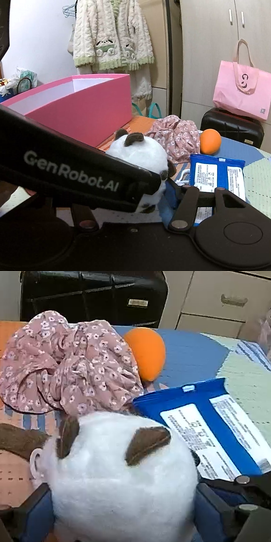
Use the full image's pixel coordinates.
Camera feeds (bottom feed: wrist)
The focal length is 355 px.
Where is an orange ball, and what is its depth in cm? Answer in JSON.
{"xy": [149, 351], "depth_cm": 28.8}
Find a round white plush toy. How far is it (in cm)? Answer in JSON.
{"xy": [117, 490], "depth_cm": 13.4}
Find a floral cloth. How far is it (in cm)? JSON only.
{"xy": [69, 367], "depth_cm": 24.0}
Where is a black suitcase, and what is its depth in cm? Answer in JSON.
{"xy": [93, 287], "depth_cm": 77.5}
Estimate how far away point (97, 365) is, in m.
0.252
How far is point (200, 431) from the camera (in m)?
0.245
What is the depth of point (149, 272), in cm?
81.5
